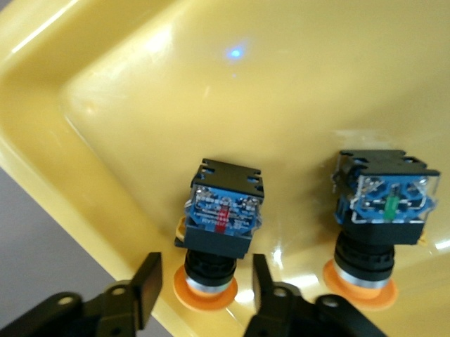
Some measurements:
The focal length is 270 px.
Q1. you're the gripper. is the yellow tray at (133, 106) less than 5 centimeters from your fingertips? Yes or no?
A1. no

